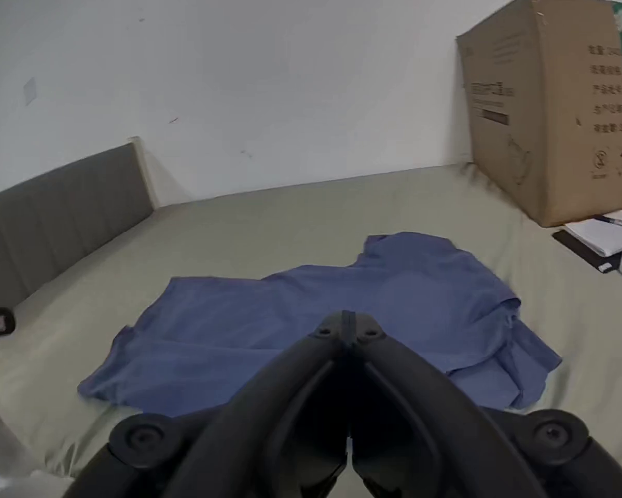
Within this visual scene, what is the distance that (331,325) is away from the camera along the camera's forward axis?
101mm

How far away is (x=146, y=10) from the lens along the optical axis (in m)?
0.95

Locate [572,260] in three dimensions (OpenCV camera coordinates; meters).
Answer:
(0.456, 0.046, 0.386)

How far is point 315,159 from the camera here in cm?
116.3

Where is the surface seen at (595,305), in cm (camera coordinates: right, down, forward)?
(40.2, 10.9, 29.2)

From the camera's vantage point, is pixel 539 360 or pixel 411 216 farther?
pixel 411 216

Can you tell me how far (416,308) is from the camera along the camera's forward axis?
0.42m

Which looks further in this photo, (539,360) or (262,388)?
(539,360)

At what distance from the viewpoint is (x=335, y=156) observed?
1140mm

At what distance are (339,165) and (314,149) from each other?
12.0 cm

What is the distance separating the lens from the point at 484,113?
2.466 ft

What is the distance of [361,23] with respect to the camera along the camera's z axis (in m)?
0.85

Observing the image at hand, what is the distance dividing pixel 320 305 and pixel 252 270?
0.22 m

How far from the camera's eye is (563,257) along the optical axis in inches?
15.82

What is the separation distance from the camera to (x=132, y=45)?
3.436 feet

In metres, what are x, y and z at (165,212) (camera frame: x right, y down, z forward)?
(-0.687, -0.145, 1.291)

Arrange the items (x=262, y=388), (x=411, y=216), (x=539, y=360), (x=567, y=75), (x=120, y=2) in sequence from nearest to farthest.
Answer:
(x=262, y=388)
(x=539, y=360)
(x=567, y=75)
(x=411, y=216)
(x=120, y=2)

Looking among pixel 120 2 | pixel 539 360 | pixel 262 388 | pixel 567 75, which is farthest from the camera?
pixel 120 2

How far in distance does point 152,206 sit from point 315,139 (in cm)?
90.8

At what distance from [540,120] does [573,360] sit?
0.46m

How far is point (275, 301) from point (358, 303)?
145mm

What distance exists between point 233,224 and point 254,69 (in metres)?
0.63

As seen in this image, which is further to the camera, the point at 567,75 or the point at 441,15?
the point at 441,15
